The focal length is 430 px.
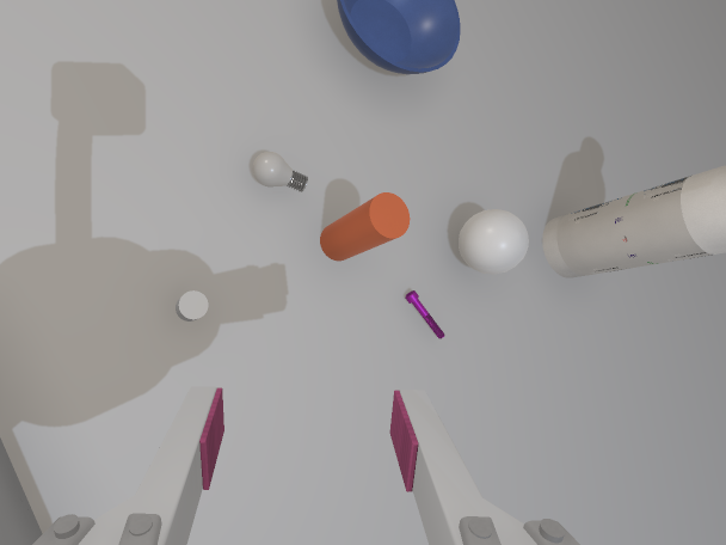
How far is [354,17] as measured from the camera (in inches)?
13.90

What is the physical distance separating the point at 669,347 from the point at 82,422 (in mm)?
546

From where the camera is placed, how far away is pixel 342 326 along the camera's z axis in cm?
30.5

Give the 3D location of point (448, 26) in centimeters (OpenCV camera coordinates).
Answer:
(6.8, -20.4, 37.2)

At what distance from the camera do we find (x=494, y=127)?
42.0 centimetres

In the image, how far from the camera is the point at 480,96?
0.418 m

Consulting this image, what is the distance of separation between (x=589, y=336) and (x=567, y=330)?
2.9 cm

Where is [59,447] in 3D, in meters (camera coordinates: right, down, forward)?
(-0.162, 0.093, 0.208)

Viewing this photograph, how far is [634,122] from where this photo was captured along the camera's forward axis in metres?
0.538

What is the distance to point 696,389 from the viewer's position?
1.662 ft

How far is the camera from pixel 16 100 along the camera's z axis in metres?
0.224

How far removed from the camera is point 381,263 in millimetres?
331

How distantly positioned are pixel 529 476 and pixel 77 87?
17.05 inches
